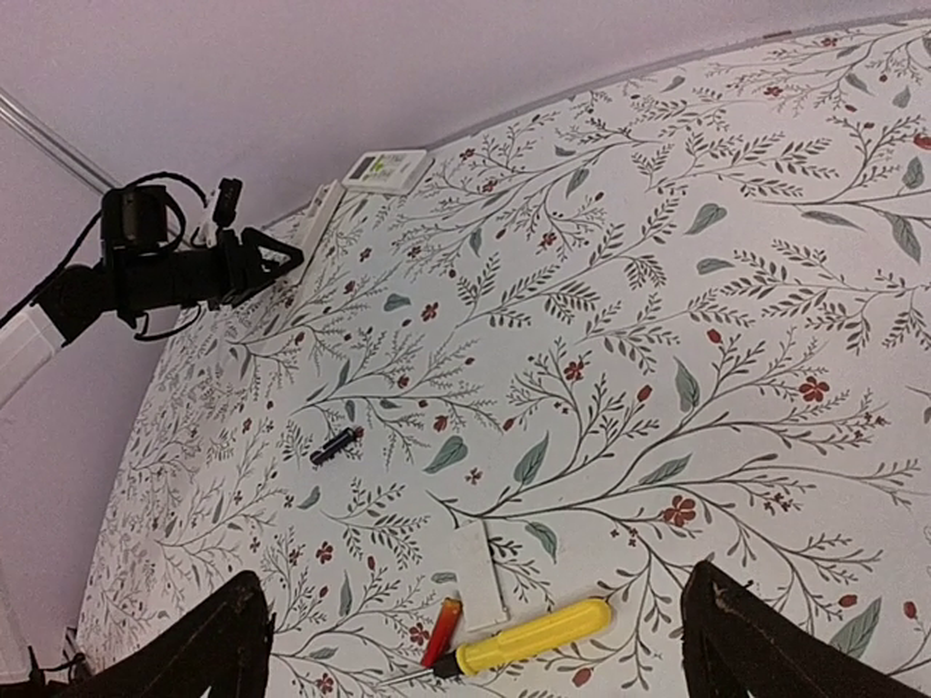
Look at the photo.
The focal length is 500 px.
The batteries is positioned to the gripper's left.
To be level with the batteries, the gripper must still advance 0.237 m.
